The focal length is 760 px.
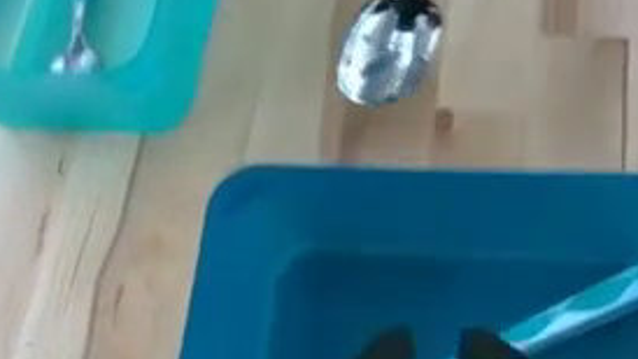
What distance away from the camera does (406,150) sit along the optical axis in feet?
1.150

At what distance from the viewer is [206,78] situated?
1.280 ft

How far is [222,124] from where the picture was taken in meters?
0.376

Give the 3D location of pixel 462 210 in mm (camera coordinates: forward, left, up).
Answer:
(292, -56, -13)

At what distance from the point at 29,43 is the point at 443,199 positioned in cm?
25.6

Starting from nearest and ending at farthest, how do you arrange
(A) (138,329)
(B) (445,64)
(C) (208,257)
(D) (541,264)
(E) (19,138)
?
1. (C) (208,257)
2. (D) (541,264)
3. (A) (138,329)
4. (B) (445,64)
5. (E) (19,138)

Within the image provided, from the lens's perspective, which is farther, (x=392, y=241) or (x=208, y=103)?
(x=208, y=103)

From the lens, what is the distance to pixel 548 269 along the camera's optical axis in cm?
31.0

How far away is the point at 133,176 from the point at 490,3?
195mm

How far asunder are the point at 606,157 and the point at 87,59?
0.861 feet

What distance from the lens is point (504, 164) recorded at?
0.338m

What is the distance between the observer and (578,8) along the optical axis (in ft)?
1.199

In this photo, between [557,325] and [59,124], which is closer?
[557,325]

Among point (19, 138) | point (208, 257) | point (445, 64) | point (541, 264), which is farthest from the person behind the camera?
point (19, 138)

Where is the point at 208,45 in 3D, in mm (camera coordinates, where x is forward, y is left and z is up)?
(399, 56, 68)

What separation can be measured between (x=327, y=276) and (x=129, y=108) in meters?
0.119

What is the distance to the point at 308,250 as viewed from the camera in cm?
33.1

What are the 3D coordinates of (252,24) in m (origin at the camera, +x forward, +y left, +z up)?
(0.399, 0.033, 0.079)

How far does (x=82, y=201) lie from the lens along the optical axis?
37.3cm

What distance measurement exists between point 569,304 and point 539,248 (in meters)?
0.031

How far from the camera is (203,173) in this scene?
0.367m

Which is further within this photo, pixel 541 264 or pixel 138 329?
pixel 138 329

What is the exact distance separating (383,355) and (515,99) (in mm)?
278
